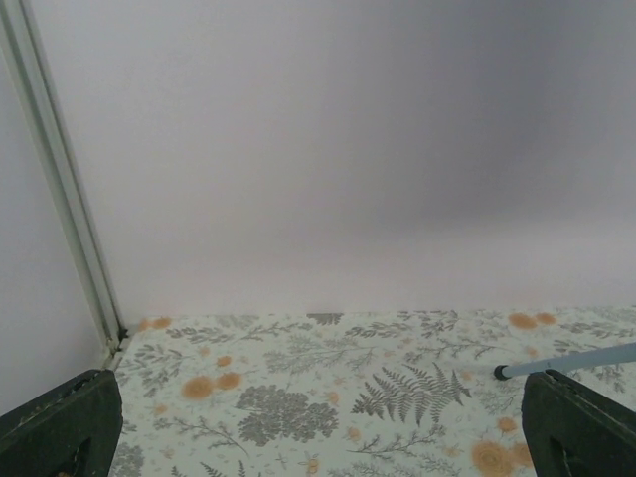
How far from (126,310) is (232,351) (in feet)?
0.661

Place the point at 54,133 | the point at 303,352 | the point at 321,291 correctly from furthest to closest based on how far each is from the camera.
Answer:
the point at 321,291
the point at 303,352
the point at 54,133

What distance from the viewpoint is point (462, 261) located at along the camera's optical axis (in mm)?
658

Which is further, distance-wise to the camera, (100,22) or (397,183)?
(397,183)

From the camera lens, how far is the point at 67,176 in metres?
0.556

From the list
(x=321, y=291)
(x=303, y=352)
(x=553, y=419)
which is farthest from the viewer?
(x=321, y=291)

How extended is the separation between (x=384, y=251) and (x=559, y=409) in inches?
22.38

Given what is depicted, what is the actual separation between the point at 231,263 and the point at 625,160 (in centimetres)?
57.4

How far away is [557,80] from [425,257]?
289 millimetres

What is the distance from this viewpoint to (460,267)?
2.176ft

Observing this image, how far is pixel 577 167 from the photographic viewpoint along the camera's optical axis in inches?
23.06

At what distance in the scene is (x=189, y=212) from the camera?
1.997 ft

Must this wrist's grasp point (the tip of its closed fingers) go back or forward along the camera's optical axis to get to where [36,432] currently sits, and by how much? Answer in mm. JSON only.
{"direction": "back", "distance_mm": 27}

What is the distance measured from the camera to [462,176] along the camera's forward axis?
0.590 meters

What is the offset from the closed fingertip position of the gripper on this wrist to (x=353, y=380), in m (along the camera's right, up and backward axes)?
(0.046, -0.155, -0.480)

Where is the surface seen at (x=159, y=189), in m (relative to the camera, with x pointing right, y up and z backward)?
(-0.219, 0.068, -0.591)

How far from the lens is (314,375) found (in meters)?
0.583

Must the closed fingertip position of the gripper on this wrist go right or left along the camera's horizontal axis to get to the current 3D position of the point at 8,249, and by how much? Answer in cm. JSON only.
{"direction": "left", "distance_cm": 34.4}

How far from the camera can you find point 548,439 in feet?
0.279

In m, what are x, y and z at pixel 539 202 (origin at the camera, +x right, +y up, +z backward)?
(0.314, 0.051, -0.610)

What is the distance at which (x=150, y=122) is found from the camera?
1.793ft

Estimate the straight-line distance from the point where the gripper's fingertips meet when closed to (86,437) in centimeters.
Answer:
4.8

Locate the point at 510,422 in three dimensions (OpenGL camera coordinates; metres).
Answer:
(0.230, -0.220, -0.513)

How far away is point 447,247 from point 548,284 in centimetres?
18.5

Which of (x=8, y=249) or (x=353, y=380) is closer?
(x=8, y=249)

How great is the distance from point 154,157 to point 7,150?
0.162 m
